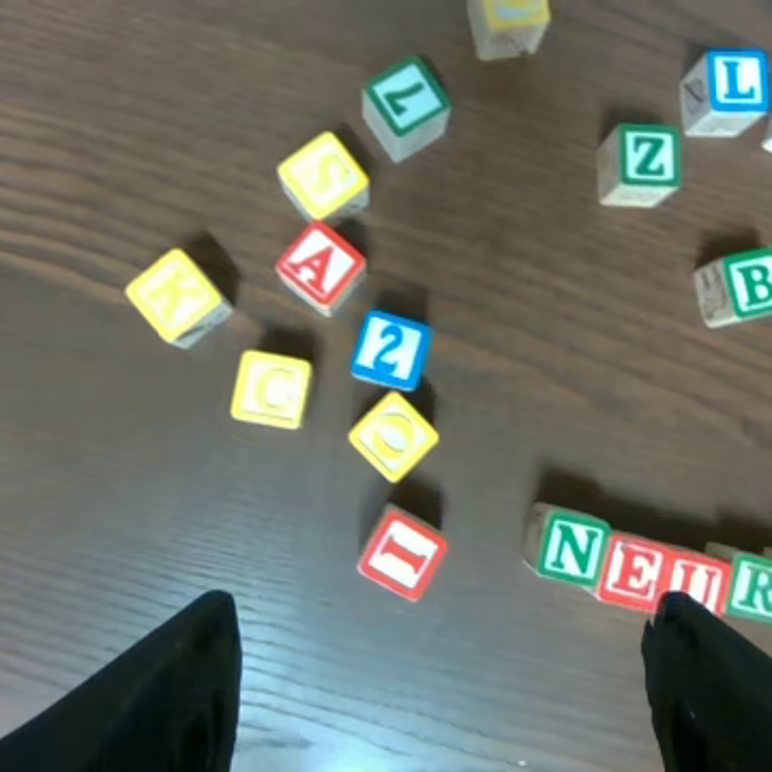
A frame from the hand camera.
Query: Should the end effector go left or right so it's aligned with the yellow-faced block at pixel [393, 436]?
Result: left
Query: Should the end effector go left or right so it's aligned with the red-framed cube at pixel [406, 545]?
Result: left
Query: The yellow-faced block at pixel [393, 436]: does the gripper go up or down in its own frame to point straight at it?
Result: down
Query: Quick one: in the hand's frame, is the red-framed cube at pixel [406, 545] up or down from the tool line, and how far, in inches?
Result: down 4.9 in
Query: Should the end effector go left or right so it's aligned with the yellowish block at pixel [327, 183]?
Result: left
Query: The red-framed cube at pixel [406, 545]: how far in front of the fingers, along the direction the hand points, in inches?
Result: 6.8 in
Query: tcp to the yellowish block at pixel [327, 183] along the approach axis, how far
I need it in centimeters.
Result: 24.7 cm
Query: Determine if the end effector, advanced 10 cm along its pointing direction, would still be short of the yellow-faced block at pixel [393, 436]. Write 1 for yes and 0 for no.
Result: 1
